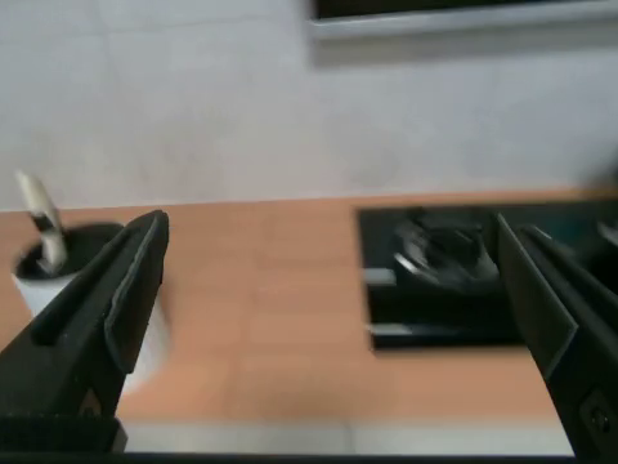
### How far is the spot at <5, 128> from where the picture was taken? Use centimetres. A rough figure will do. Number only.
92

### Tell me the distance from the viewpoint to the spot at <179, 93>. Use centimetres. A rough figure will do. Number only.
87

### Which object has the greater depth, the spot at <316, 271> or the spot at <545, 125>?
spot at <545, 125>

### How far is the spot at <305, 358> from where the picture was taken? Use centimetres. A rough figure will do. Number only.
59

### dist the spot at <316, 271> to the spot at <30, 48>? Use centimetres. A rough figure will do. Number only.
73

